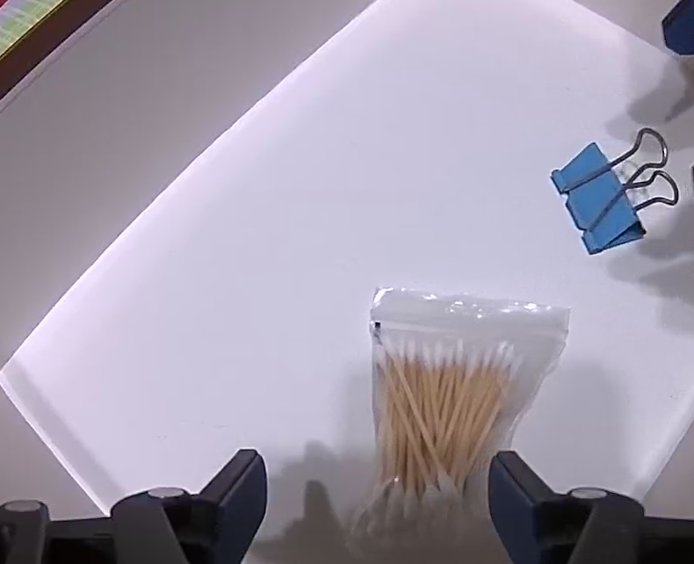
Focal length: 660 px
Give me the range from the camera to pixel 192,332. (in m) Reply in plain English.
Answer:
It's about 0.260 meters away.
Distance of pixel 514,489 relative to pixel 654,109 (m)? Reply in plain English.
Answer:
~0.242 meters
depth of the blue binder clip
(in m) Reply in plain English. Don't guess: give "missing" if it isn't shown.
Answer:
It's about 0.258 meters away.
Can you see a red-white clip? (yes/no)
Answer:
No.
